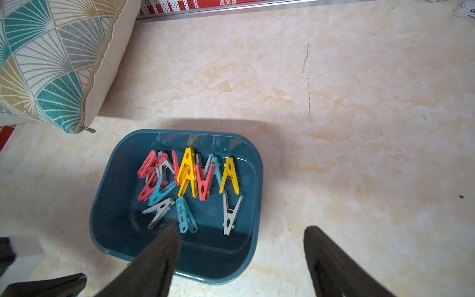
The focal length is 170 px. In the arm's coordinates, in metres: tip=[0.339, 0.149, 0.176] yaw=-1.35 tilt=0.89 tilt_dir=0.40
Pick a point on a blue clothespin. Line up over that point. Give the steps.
Blue clothespin: at (187, 222)
Going straight down, the gripper lands at: (258, 233)
Error right in the picture: about -0.112 m
Error up in the picture: about 0.010 m
Picture right, in the arm's axes = (cos(yaw), sin(yaw)) = (cos(-1.35), sin(-1.35)) = (0.219, -0.976)
Picture up, in the arm's axes = (-sin(yaw), cos(yaw)) = (0.976, 0.219)
Move = error right * picture right + error up * picture up = -0.112 * (0.219, -0.976) + 0.010 * (0.976, 0.219) = (-0.015, 0.112) m
Goal = tip + move = (0.339, 0.149) + (-0.015, 0.112) = (0.324, 0.261) m
Distance to move = sqrt((-0.015)^2 + 0.112^2) = 0.113 m
Already lined up (within 0.02 m)? 0.113 >= 0.02, so no
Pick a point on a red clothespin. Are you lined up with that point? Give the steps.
Red clothespin: at (203, 183)
Going straight down, the gripper lands at: (258, 233)
Error right in the picture: about -0.085 m
Error up in the picture: about 0.062 m
Picture right, in the arm's axes = (cos(yaw), sin(yaw)) = (cos(-1.35), sin(-1.35)) = (0.219, -0.976)
Picture up, in the arm's axes = (-sin(yaw), cos(yaw)) = (0.976, 0.219)
Move = error right * picture right + error up * picture up = -0.085 * (0.219, -0.976) + 0.062 * (0.976, 0.219) = (0.042, 0.097) m
Goal = tip + move = (0.339, 0.149) + (0.042, 0.097) = (0.381, 0.246) m
Distance to move = sqrt(0.042^2 + 0.097^2) = 0.106 m
Lined up (within 0.02 m)? 0.106 >= 0.02, so no
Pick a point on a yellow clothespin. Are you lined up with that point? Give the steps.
Yellow clothespin: at (187, 172)
Going straight down, the gripper lands at: (258, 233)
Error right in the picture: about -0.118 m
Error up in the picture: about 0.080 m
Picture right, in the arm's axes = (cos(yaw), sin(yaw)) = (cos(-1.35), sin(-1.35)) = (0.219, -0.976)
Picture up, in the arm's axes = (-sin(yaw), cos(yaw)) = (0.976, 0.219)
Move = error right * picture right + error up * picture up = -0.118 * (0.219, -0.976) + 0.080 * (0.976, 0.219) = (0.052, 0.133) m
Goal = tip + move = (0.339, 0.149) + (0.052, 0.133) = (0.391, 0.282) m
Distance to move = sqrt(0.052^2 + 0.133^2) = 0.143 m
Lined up (within 0.02 m)? 0.143 >= 0.02, so no
